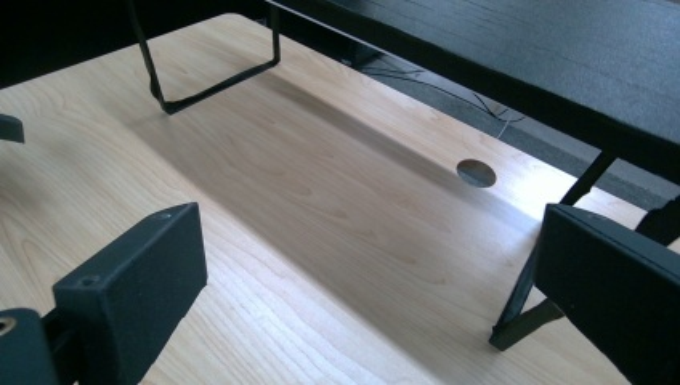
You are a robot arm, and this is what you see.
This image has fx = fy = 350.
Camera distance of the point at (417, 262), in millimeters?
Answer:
~338 millimeters.
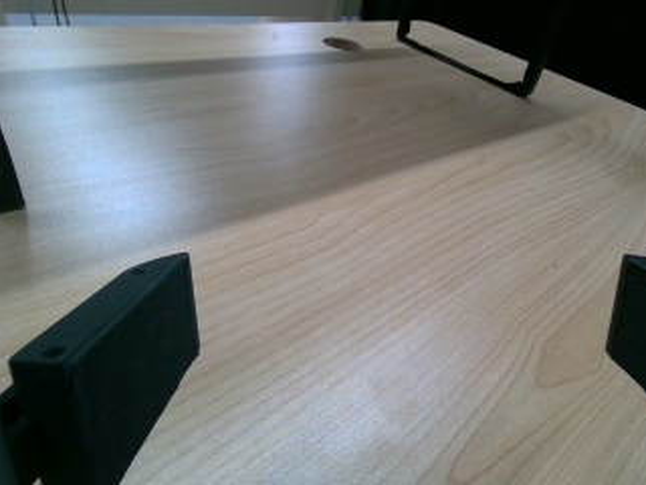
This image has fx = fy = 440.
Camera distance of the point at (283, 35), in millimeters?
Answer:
~529 millimeters.
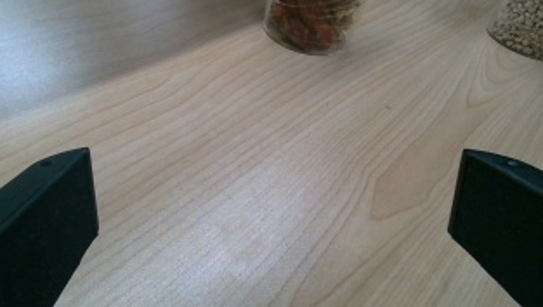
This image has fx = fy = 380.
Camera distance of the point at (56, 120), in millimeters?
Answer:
~180 millimeters.
